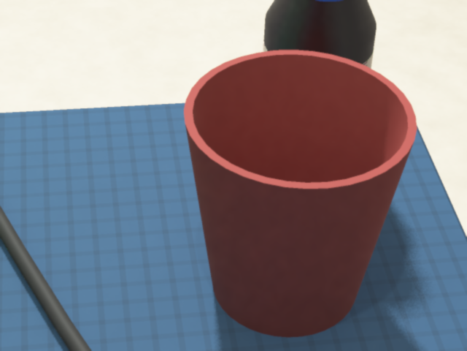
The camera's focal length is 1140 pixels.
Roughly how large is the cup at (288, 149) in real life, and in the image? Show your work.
Physical size ≈ 10.3 cm
Endpoints: (227, 314), (324, 53)
Size in pixels = √((324 - 227)² + (314 - 53)²) = 278 px
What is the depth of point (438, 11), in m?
2.233
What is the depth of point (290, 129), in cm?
43.4
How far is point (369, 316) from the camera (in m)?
0.429
